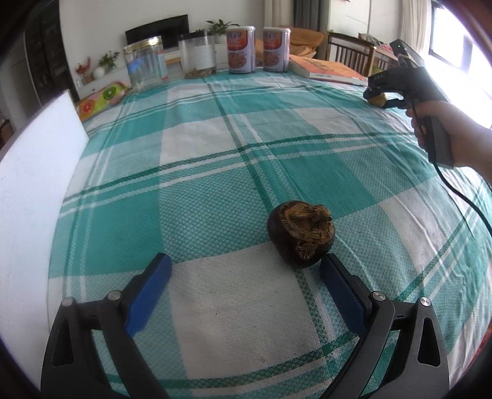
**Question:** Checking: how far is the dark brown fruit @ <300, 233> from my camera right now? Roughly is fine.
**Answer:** 10 centimetres.

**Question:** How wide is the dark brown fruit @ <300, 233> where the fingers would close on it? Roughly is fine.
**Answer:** 4 centimetres.

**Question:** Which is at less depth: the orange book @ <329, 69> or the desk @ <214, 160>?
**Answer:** The desk.

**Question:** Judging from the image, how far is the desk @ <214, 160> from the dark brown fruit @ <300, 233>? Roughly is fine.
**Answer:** 11 centimetres.

